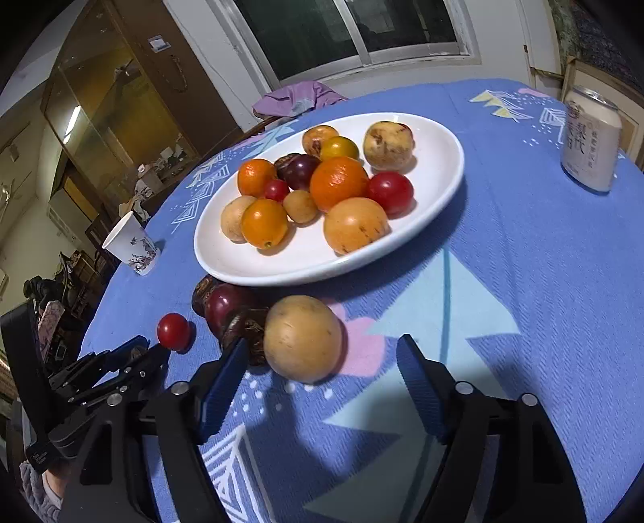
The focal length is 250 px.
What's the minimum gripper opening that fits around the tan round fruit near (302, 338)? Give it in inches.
1.6in
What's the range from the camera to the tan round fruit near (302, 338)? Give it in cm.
10.8cm
